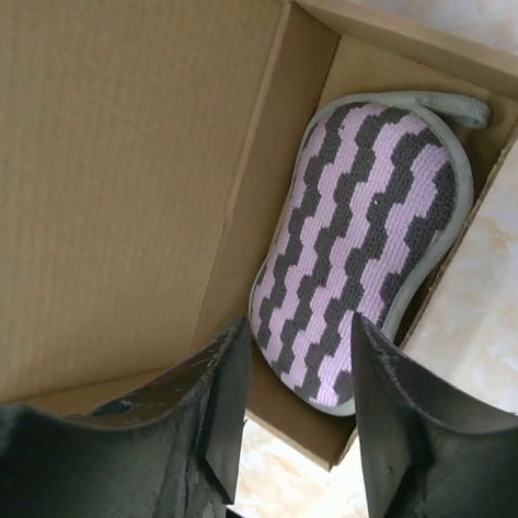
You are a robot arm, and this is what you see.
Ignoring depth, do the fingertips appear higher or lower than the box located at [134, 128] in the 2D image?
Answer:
lower
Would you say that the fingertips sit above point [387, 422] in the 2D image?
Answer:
yes
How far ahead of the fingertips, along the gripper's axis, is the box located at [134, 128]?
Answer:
~4.9 cm
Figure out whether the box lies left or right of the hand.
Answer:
left
